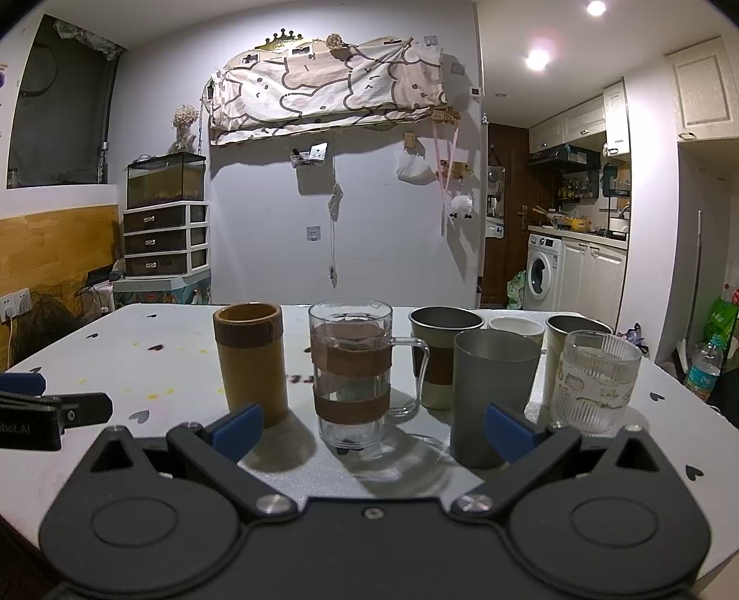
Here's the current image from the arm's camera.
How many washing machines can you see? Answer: Just one.
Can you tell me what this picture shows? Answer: A robot gripper faces a white table holding a group of assorted cups, with a kitchen area and a wall draped with patterned fabric in the background.
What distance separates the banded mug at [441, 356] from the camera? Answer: 13.5 inches
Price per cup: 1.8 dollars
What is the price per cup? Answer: Each cup costs 1.8 dollars.
